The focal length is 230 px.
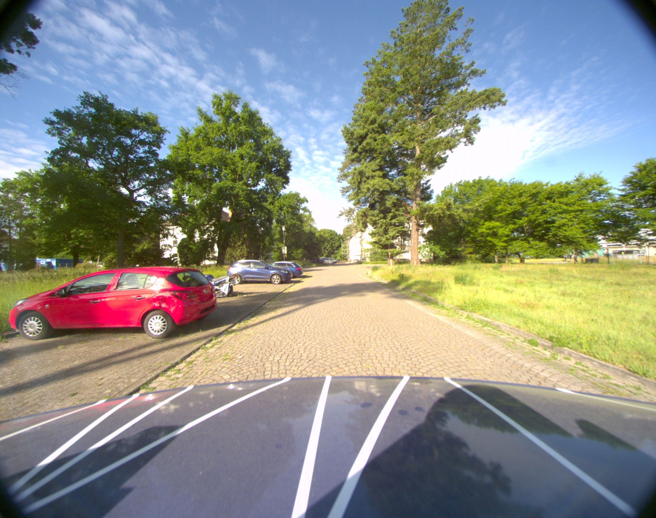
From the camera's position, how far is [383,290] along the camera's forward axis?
11978 mm

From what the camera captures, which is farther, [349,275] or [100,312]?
[349,275]

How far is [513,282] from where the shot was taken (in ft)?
40.6

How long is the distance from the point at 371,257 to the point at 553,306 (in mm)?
51729

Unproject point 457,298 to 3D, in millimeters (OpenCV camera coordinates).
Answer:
(4541, 1299, 8166)

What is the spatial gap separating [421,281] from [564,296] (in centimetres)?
521

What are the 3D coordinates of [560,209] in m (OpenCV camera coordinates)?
(24.78, -5.56, 24.69)

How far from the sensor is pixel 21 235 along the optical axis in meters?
32.1

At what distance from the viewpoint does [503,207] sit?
29.9 m

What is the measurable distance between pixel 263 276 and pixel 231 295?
4962 mm

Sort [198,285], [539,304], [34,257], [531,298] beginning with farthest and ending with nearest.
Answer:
[34,257], [531,298], [539,304], [198,285]

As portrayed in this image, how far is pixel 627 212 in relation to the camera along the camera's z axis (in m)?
19.9

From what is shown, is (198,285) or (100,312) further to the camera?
(198,285)

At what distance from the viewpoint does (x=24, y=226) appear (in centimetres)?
3200

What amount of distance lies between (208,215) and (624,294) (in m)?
43.9

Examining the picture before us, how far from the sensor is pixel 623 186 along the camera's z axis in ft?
64.5

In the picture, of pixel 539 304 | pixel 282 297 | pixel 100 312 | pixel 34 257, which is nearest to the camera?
pixel 100 312

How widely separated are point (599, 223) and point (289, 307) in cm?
3708

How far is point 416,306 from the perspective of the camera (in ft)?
27.1

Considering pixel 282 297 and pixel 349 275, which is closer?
pixel 282 297

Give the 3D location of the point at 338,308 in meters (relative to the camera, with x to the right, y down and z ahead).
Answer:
(0.31, 1.55, 7.67)

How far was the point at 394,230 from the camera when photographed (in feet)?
84.5

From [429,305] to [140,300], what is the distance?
8439 millimetres
